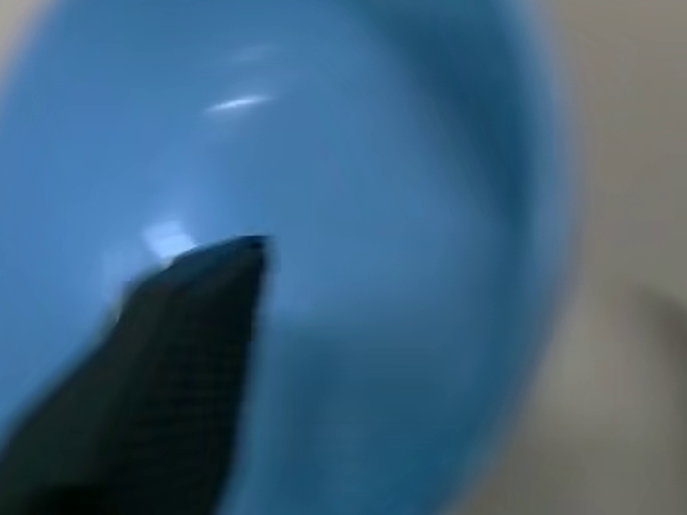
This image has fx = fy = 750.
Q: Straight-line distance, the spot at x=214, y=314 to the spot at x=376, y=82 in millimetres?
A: Approximately 100 mm
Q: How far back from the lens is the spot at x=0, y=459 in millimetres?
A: Approximately 67 mm
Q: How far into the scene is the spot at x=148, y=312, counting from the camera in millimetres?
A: Approximately 78 mm
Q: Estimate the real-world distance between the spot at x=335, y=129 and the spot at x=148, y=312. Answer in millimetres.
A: Approximately 105 mm
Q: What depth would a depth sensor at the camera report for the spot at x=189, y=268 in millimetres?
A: Approximately 90 mm
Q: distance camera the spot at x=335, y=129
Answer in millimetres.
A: Approximately 175 mm
